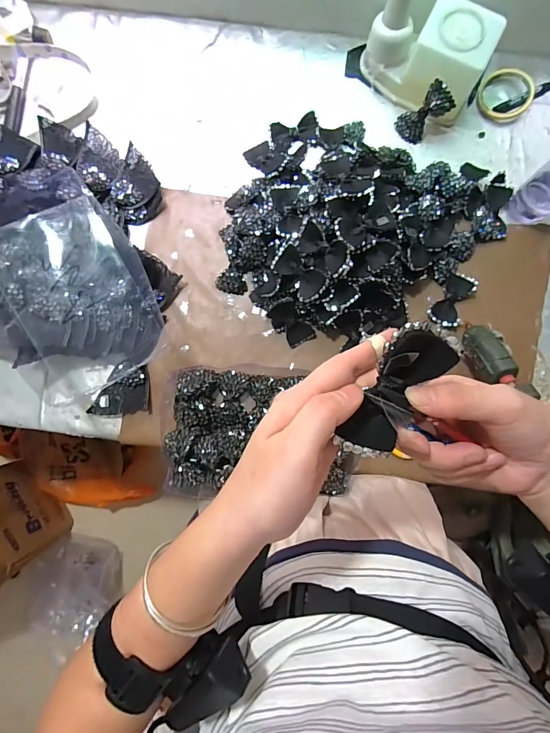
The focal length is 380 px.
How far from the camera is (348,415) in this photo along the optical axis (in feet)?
0.71

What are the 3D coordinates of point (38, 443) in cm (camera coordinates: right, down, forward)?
(-76.0, 24.8, 120.9)

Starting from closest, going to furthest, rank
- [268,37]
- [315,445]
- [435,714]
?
[315,445], [435,714], [268,37]

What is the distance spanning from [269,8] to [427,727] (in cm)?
100.3

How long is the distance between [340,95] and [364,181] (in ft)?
0.85

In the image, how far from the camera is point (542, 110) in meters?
0.68

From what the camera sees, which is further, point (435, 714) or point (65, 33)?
point (65, 33)

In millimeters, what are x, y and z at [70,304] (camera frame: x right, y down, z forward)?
(-321, -97, 591)

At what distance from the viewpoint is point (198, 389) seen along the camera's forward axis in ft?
2.02

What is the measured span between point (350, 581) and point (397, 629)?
0.06m

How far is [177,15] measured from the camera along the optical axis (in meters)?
0.71

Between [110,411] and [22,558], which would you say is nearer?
[110,411]

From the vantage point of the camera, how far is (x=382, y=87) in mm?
682

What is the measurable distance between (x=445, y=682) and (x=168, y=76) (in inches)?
36.33

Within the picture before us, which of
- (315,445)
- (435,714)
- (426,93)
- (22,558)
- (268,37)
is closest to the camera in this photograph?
(315,445)

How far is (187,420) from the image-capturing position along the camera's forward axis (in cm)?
60.4

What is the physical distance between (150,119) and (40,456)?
105.8 centimetres

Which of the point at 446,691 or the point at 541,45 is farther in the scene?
the point at 541,45

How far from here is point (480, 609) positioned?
1.147 ft

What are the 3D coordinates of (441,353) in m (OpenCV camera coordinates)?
(0.099, -0.007, 0.223)

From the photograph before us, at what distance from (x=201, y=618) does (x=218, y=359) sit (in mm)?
452

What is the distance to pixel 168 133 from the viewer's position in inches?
26.88

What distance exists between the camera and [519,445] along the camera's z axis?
0.24 m
